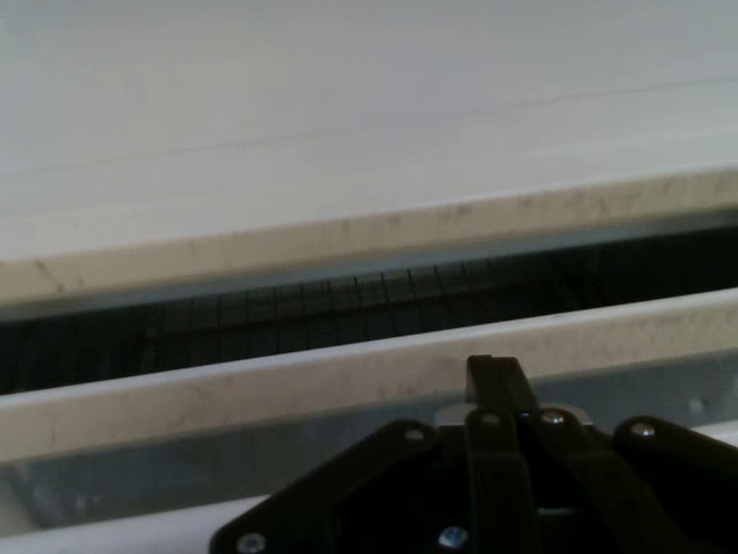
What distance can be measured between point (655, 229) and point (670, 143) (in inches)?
1.20

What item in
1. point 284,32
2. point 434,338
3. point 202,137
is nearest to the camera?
point 434,338

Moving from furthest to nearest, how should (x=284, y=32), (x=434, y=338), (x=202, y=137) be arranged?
(x=284, y=32) > (x=202, y=137) > (x=434, y=338)

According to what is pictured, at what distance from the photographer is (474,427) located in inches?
5.33

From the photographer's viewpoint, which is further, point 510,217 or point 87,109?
point 87,109

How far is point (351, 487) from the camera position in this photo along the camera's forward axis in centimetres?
11.7

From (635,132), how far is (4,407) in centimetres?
22.6

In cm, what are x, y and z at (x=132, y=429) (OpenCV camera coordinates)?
(-6.9, 4.5, 20.4)

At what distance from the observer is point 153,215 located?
9.22 inches

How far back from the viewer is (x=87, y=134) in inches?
10.96

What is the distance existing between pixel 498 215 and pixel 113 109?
0.555 ft

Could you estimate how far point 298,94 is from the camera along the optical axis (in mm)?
296

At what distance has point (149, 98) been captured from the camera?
0.300 m

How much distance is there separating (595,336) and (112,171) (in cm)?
17.7

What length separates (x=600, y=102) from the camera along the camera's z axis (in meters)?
0.274

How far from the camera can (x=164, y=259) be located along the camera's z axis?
0.227 m

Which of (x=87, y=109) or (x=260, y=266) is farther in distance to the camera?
(x=87, y=109)

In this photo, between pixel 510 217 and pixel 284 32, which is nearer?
pixel 510 217

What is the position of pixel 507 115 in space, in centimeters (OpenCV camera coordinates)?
(5.3, -6.2, 27.1)

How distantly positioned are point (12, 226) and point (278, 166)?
9.1cm

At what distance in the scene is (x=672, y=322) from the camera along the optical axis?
21.6cm

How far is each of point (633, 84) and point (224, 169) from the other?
0.545 feet

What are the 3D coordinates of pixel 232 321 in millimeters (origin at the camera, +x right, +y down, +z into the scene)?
(-49, 16, 249)
